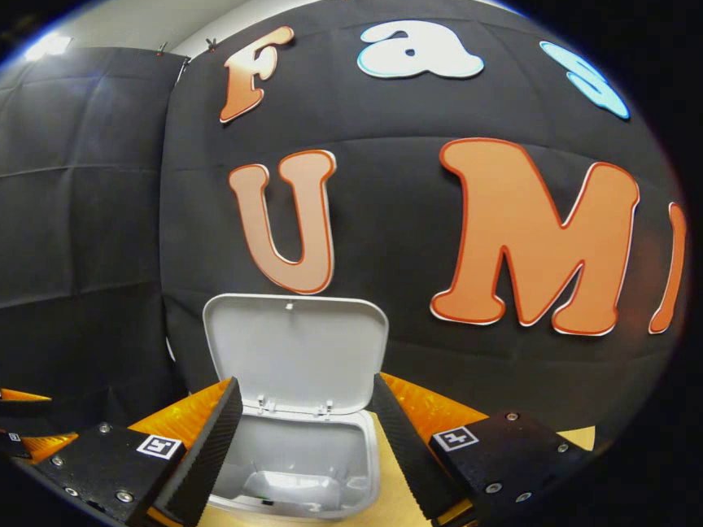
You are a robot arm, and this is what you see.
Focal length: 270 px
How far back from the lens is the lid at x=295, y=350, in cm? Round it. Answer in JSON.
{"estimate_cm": 28}
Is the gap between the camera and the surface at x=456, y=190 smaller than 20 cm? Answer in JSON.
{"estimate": false}
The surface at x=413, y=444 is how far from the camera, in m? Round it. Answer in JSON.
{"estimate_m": 0.07}
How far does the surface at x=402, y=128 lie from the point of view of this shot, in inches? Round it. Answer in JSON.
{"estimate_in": 14}
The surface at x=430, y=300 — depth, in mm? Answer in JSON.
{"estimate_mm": 428}
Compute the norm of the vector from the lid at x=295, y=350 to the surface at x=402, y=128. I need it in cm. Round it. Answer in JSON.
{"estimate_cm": 40}
